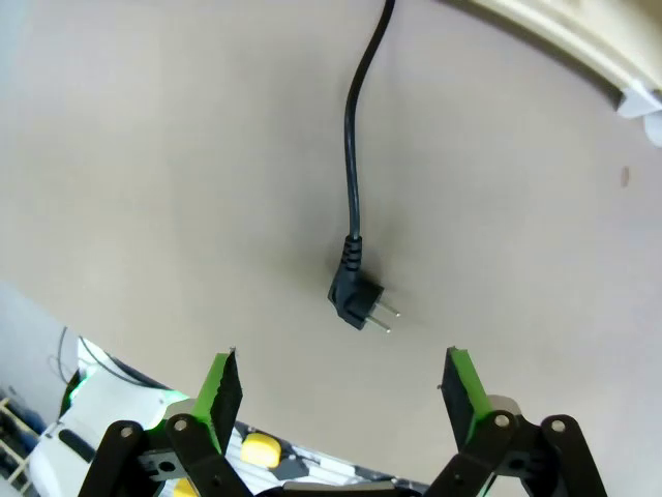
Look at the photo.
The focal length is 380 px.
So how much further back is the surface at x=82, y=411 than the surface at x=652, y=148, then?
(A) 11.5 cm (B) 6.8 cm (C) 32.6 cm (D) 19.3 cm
D
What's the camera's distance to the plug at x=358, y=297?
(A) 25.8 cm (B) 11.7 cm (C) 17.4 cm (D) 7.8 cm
A
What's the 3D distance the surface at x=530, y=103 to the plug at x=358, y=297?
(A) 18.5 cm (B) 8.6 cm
A
